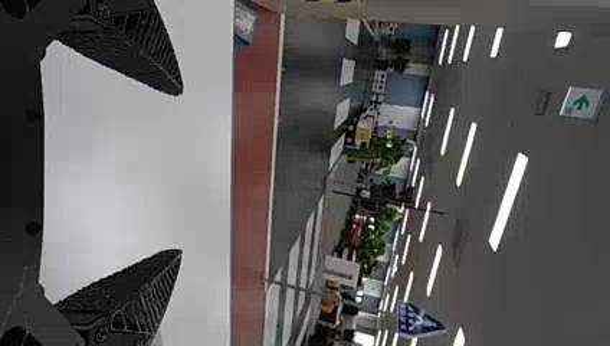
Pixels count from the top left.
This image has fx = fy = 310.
Between the surface at (363, 326) and the surface at (53, 232), the one lying at greater depth is the surface at (363, 326).
The estimated distance from the surface at (275, 72) to the surface at (53, 232) is 2.84 metres.
The scene depth at the surface at (557, 244) is 2.88 metres.
In camera coordinates, the surface at (600, 118) has a depth of 2.50 metres.
Along the camera's viewing axis, the surface at (574, 162) is 2.79 metres out.
The distance between the lens and the surface at (275, 72) is 2.94 metres.
Relative to the camera, the surface at (561, 222) sits at a depth of 2.86 metres.
